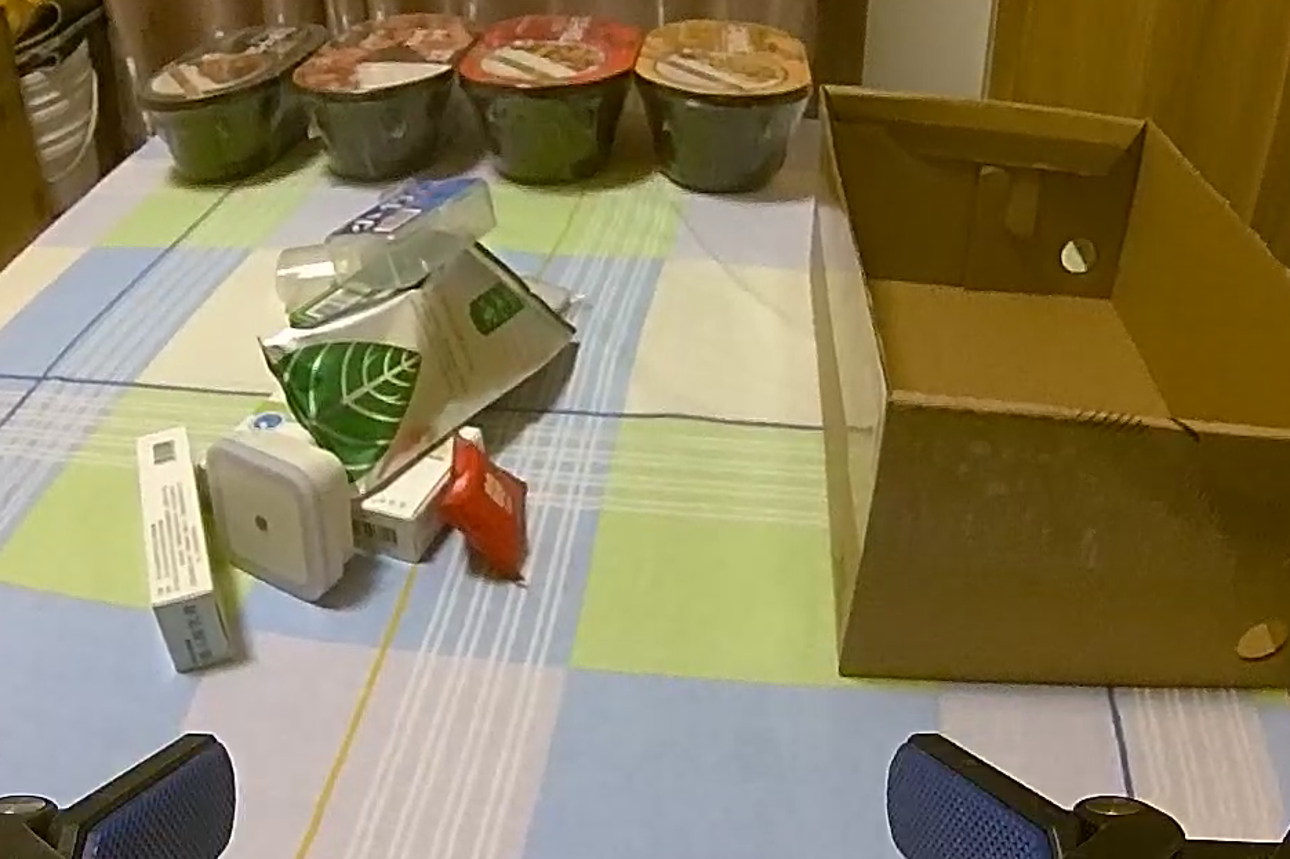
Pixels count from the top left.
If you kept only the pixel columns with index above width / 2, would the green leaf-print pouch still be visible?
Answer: no
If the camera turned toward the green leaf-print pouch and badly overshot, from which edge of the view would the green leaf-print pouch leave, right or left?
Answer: right
